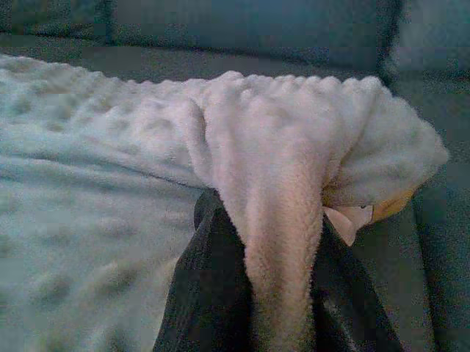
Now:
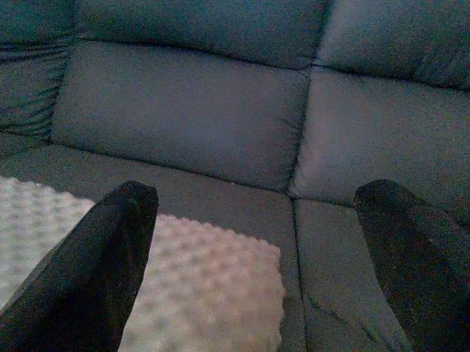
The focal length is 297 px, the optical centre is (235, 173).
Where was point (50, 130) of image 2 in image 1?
[110, 30]
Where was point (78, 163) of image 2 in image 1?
[140, 58]
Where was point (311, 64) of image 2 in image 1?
out of view
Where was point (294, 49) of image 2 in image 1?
out of view
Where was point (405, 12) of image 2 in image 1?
out of view
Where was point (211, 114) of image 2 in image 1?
out of view
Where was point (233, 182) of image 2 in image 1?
[310, 64]
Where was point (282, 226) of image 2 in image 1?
hidden
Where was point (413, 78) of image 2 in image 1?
out of view
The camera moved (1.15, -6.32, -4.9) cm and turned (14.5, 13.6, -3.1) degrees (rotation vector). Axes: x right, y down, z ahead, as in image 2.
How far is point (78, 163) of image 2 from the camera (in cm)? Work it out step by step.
In image 1: (140, 58)
Lens distortion: small
Corrected for the turn = (140, 58) rotated by (-14.5, -13.6, 3.1) degrees = (69, 124)
Parallax in y = 124 - 163 = -39 px
Pixels from centre = 124 - 173 = -49 px
Depth = (focal length · move down - pixels from centre · move ahead) / parallax = (297 · (-6.32) - (-49) · (-4.9)) / (-39) = (-1877.04 - 240.1) / (-39) = -2117.14 / (-39) = 54.3 cm
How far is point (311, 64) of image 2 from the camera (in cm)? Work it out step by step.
In image 1: out of view, so can't triangulate
Estimated depth ≈ 56.3 cm
